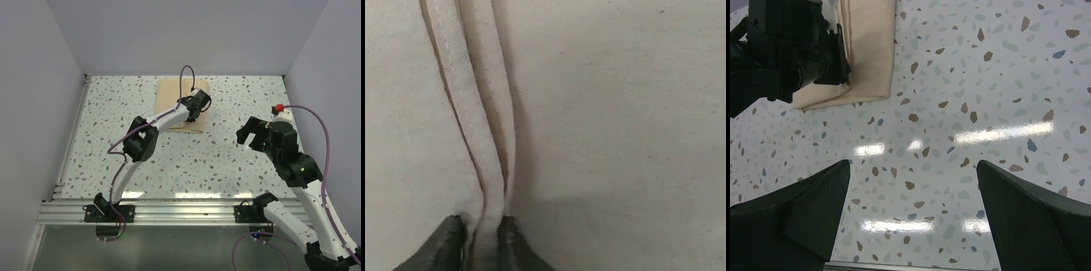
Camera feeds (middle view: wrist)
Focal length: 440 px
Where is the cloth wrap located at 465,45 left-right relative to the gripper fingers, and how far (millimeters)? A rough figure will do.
4 mm to the left.
